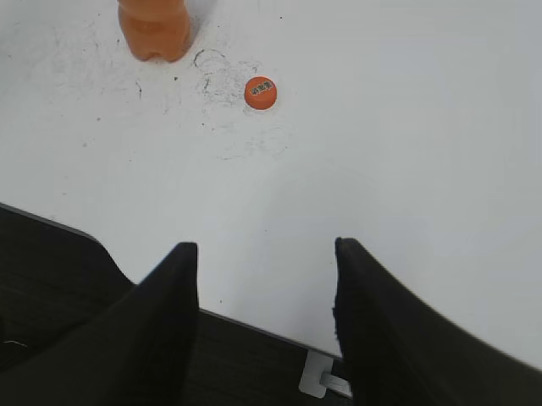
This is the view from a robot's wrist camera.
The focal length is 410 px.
Along the approach vector, what's the offset from the TCP to the meinianda bottle at (154,29)?
A. 189 millimeters
B. 275 millimeters
-> B. 275 millimeters
how far till the fingertips are even with the cap at (261,92)
A. 402 millimeters
B. 598 millimeters
C. 270 millimeters
D. 890 millimeters
-> C. 270 millimeters
For the meinianda bottle at (154,29), give the up-or-down offset from the gripper's boresight in the wrist image.
A. 49 millimeters down
B. 49 millimeters up
-> B. 49 millimeters up
How far does the meinianda bottle at (154,29) sit to either side of the jaws?
A. 90 millimeters to the right
B. 90 millimeters to the left
-> B. 90 millimeters to the left
